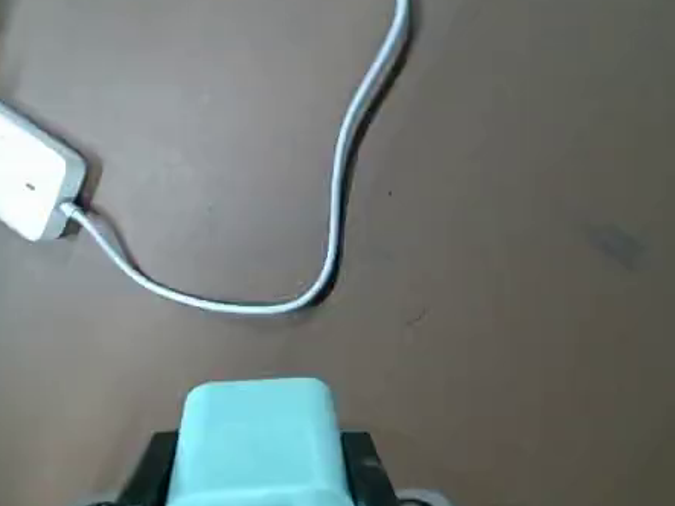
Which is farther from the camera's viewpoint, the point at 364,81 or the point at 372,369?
the point at 372,369

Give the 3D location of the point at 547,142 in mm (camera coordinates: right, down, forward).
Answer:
(145, -77, 418)

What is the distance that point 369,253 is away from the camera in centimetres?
46.6

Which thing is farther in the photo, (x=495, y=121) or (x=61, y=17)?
(x=61, y=17)

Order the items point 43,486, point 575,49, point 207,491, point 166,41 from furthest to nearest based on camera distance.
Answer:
1. point 43,486
2. point 166,41
3. point 575,49
4. point 207,491

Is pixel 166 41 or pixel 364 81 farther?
pixel 166 41

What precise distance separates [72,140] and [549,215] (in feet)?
1.38

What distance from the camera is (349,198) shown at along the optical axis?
465mm

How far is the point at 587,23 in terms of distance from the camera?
40.1cm

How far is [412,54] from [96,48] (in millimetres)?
285

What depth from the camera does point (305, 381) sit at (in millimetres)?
160

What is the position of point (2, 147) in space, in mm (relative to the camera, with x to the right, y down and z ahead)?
(-312, -99, 527)

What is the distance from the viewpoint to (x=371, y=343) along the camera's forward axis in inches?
18.71

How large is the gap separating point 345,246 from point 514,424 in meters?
0.18

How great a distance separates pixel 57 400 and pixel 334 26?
1.473 ft

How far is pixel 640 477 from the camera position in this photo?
16.84 inches

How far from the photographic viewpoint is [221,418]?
0.485ft

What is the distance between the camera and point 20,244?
1.871 feet

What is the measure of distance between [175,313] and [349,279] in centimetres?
16.7

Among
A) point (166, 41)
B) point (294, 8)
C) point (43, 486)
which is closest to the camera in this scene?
point (294, 8)

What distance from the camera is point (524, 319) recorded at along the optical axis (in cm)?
43.8

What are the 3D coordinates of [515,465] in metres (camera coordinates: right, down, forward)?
(0.133, 0.160, 0.453)

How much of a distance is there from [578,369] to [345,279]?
182 mm
